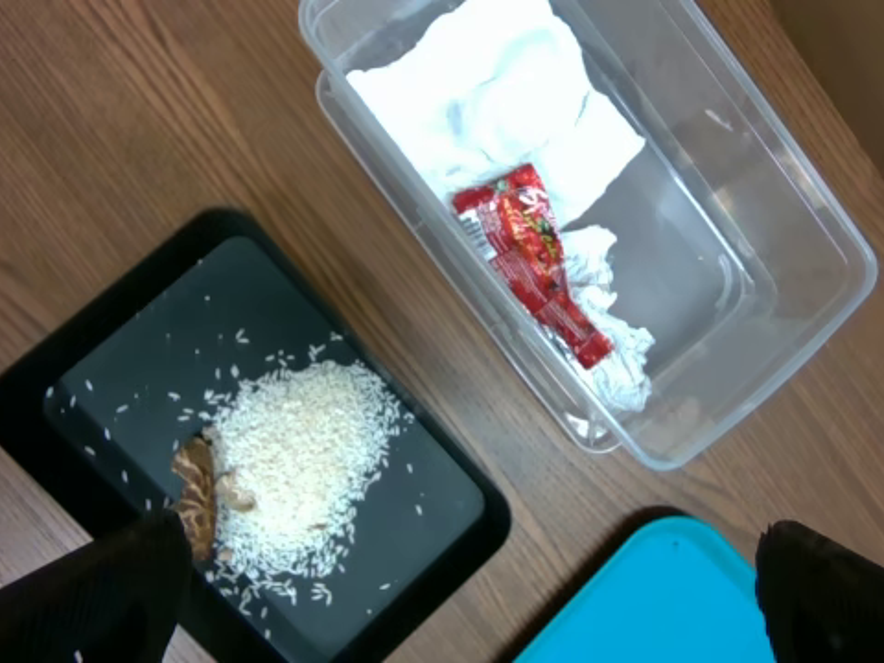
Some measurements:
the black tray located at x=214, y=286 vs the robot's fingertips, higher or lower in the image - higher
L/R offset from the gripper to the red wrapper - right by 0.017 m
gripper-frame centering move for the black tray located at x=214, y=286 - left by 0.169 m, down by 0.068 m
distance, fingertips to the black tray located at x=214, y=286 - 0.339 m
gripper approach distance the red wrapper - 0.301 m
